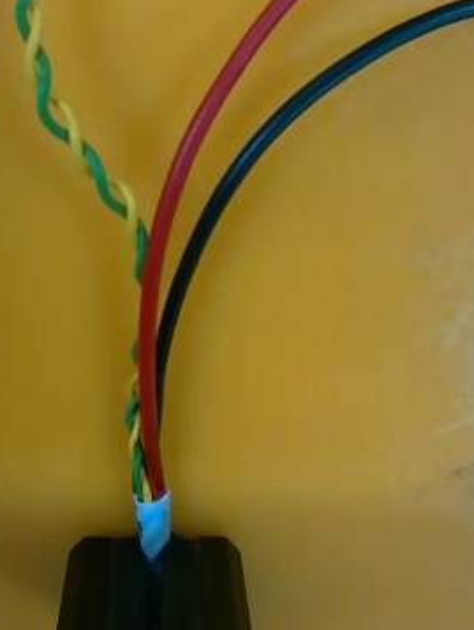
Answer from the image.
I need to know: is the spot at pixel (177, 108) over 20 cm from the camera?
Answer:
Nope.
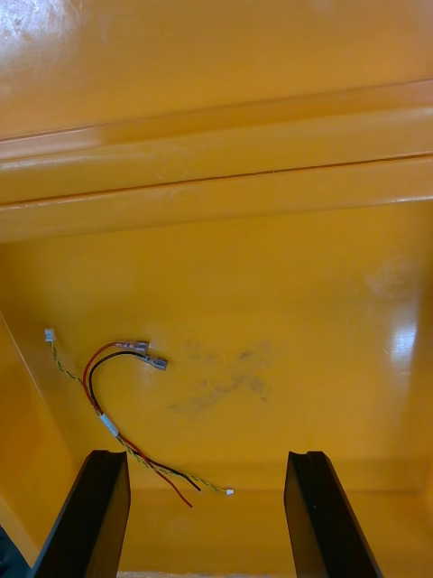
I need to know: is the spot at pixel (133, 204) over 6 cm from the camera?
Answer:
Yep.
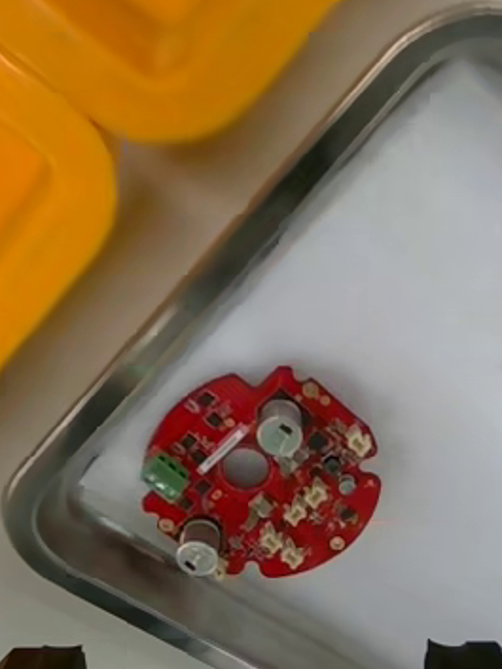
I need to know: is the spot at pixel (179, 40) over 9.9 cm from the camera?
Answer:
Yep.
